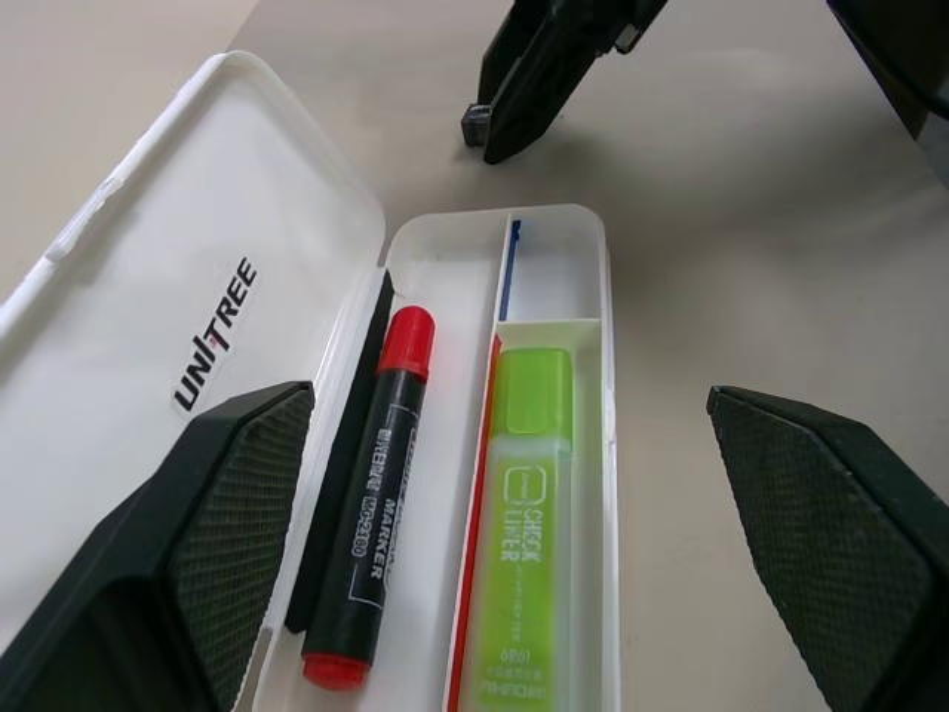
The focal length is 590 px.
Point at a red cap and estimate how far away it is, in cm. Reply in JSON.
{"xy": [409, 337], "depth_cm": 18.3}
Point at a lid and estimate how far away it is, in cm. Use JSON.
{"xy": [531, 407], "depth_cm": 18.0}
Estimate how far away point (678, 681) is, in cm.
13.5
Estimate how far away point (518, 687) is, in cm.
13.7
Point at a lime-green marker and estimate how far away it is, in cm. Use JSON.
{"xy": [519, 644], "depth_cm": 14.2}
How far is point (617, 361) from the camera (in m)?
0.194
